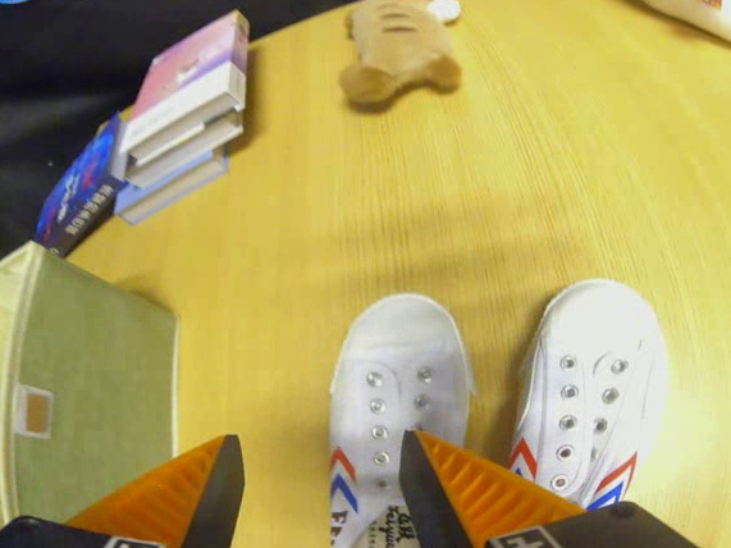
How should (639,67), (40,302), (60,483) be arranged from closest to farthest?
1. (60,483)
2. (40,302)
3. (639,67)

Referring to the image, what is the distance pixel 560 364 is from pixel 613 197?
0.508ft

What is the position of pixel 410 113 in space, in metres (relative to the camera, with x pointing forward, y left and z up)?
(0.379, -0.046, 0.178)

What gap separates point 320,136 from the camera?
42.2cm

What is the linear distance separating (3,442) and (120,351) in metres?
0.15

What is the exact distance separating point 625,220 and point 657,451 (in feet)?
0.59

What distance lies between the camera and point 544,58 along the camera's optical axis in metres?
0.34

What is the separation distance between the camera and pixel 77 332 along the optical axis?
0.882 ft

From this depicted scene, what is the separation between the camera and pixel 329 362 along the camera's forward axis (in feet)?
1.03

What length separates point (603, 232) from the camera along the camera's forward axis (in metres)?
0.26

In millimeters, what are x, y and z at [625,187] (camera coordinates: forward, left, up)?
(264, -195, 72)

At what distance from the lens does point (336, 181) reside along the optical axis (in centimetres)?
38.5

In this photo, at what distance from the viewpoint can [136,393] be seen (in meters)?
0.31

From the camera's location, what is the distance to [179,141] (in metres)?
0.41

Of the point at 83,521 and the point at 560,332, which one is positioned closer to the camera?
the point at 83,521

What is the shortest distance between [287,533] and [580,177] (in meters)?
0.38

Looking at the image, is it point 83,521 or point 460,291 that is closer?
point 83,521
